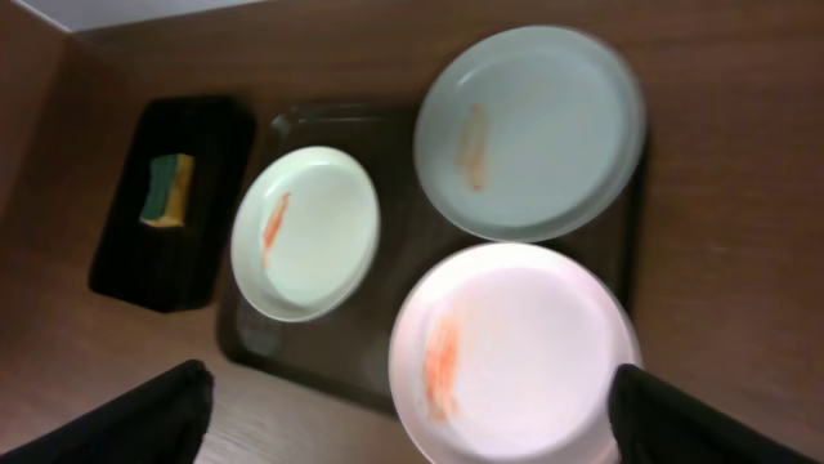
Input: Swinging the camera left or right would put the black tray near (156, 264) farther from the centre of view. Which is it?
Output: right
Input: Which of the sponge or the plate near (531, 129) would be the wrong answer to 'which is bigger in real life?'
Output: the sponge
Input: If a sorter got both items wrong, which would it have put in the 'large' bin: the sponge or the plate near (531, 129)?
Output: the sponge
